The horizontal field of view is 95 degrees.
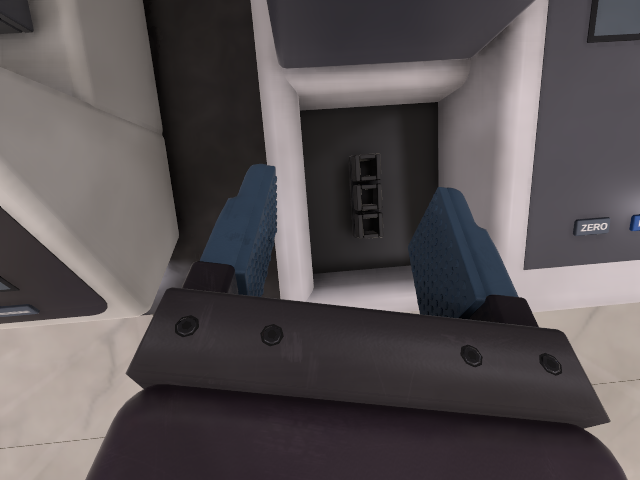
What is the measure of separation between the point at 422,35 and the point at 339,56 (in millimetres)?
60

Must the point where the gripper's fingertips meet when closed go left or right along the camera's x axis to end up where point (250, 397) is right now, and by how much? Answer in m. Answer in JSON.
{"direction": "left", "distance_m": 0.026}

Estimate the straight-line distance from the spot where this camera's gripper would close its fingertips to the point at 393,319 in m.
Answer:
0.07

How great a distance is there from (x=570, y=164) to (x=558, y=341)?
0.769 ft

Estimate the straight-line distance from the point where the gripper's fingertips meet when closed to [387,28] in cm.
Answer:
14.5

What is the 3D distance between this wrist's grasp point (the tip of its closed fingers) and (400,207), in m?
0.23

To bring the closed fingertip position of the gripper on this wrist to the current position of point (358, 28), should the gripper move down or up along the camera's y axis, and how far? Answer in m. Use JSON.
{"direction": "up", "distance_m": 0.125}

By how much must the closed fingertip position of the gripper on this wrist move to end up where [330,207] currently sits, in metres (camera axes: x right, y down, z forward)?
(-0.001, -0.025, 0.209)

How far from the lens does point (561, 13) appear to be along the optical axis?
208 mm

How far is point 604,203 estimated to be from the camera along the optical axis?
0.796 ft

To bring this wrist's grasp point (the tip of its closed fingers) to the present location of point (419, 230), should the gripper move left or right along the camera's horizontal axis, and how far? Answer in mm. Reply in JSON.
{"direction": "right", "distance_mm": 32}

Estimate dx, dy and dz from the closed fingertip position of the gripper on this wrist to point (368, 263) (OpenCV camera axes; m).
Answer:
(0.045, 0.041, 0.223)

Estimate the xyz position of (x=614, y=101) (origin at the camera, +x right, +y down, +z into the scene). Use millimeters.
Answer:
(225, -106, 224)

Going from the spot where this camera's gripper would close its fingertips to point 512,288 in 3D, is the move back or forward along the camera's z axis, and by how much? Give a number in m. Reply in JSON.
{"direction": "back", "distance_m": 0.044}

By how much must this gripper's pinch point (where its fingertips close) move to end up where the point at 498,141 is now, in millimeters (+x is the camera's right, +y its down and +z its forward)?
(130, -66, 105)

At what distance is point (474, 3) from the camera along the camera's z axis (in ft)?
0.58

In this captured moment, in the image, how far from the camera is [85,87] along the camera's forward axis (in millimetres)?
239

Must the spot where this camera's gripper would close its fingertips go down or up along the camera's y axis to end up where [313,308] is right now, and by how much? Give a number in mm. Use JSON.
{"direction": "down", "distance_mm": 29}

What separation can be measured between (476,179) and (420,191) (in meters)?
0.08

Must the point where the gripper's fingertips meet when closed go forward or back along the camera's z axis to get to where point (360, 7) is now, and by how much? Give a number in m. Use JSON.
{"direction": "forward", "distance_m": 0.041}
